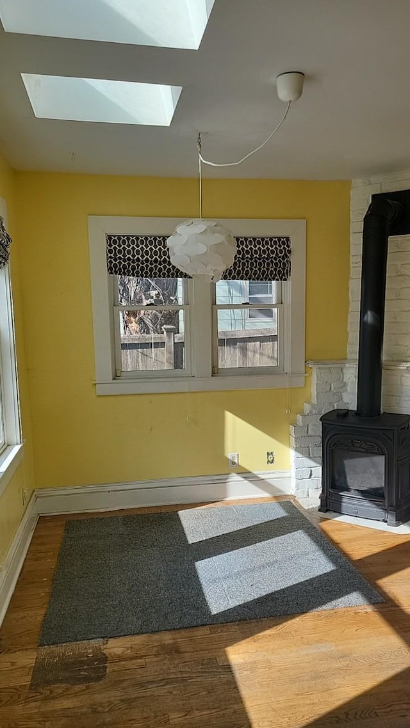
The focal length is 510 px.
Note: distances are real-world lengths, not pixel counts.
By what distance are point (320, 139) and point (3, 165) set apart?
1.94 m

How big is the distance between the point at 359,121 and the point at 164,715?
290 centimetres

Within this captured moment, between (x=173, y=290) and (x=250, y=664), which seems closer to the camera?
(x=250, y=664)

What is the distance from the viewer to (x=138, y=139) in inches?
114

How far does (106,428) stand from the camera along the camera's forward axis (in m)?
3.91

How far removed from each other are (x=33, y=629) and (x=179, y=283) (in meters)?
2.47

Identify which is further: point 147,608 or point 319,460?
point 319,460

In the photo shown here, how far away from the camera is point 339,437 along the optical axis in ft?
12.1

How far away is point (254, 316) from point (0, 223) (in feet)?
6.62

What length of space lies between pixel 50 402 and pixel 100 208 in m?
1.47

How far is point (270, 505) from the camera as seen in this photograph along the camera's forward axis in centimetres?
397

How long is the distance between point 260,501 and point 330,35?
320 cm

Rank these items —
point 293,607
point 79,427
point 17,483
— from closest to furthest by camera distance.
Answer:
point 293,607
point 17,483
point 79,427

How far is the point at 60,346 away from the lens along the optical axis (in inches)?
149

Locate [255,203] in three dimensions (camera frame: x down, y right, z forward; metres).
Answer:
(-1.23, 0.38, 3.93)

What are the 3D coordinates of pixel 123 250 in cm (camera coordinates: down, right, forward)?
(-83, -59, 376)

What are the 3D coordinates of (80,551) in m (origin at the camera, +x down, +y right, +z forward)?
(1.21, -0.80, 3.30)

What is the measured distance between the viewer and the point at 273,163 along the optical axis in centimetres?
345

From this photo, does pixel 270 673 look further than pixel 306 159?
No

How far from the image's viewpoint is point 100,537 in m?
3.49

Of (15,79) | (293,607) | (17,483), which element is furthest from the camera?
(17,483)

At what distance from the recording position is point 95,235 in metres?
3.71

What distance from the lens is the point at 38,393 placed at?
12.4 feet
